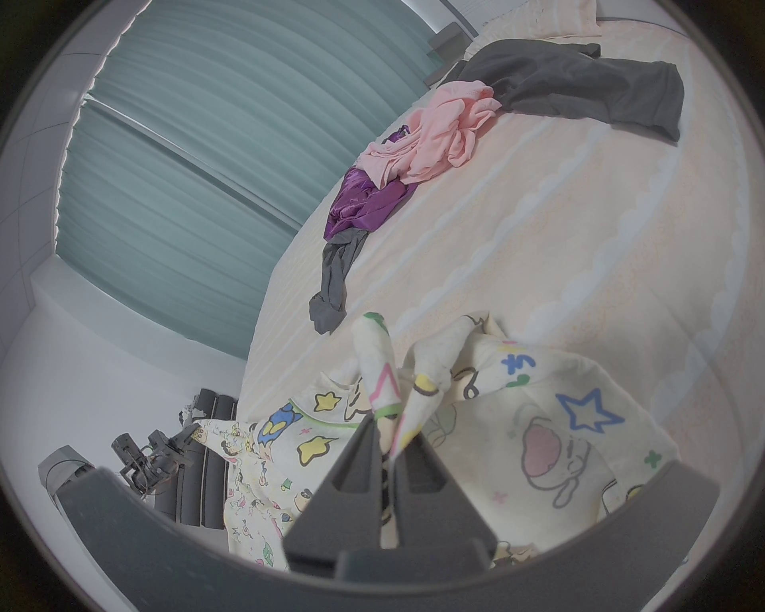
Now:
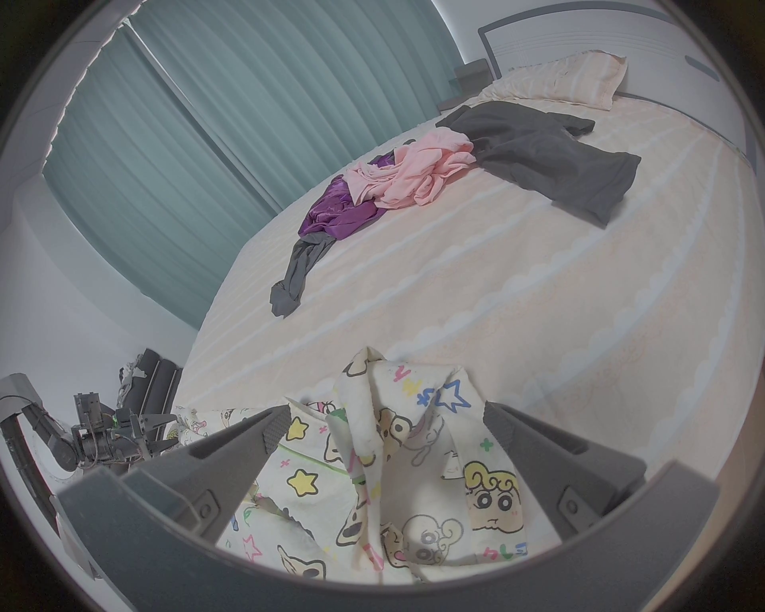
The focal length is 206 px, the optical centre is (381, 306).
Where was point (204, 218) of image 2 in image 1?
[229, 254]
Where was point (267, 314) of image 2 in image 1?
[310, 333]
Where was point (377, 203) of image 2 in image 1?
[404, 180]
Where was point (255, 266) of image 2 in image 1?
[288, 286]
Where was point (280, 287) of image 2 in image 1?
[319, 300]
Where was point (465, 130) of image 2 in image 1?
[477, 77]
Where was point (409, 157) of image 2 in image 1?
[427, 118]
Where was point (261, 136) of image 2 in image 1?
[260, 160]
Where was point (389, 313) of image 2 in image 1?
[473, 299]
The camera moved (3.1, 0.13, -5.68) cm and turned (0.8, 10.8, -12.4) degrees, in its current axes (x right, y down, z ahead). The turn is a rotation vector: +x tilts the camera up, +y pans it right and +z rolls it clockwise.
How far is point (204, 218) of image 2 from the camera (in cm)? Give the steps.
Same point in image 1: (229, 254)
Lens distortion: too large to triangulate
Depth ≈ 118.7 cm
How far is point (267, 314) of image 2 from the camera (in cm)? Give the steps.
Same point in image 1: (310, 333)
Lens distortion: too large to triangulate
Depth ≈ 35.9 cm
